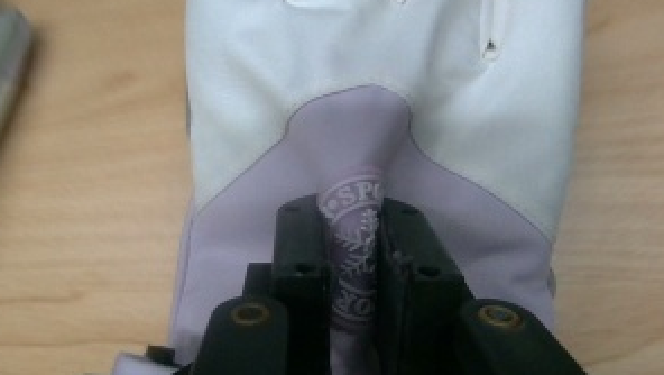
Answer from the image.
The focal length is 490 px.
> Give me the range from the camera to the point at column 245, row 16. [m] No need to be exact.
0.11 m.
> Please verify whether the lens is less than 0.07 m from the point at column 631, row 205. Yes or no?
No.
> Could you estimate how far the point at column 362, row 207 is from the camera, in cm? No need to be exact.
10 cm.
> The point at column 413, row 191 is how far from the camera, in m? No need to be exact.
0.11 m.
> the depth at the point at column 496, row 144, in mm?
111 mm.
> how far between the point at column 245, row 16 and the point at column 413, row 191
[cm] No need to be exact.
5 cm.
